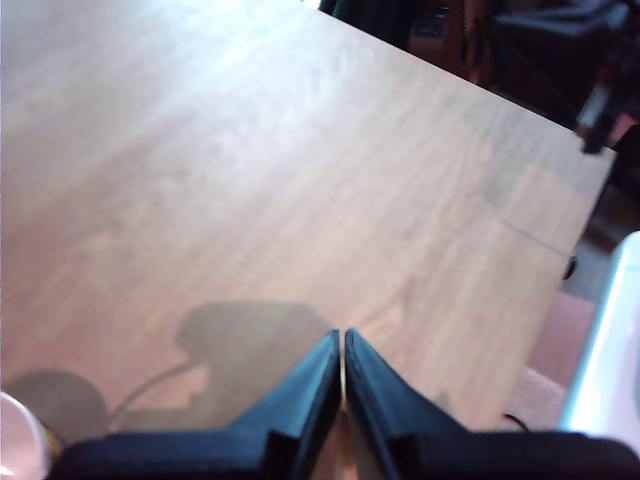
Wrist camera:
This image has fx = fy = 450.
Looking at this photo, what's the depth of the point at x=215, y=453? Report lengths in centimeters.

6 cm, roughly.

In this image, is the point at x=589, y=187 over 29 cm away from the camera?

yes

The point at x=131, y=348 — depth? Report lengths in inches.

It's about 11 in away.

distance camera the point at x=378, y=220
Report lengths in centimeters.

I'd say 36 cm.

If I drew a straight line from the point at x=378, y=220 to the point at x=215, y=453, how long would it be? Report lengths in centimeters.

About 31 cm, straight-line.

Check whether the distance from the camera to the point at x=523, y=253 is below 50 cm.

yes

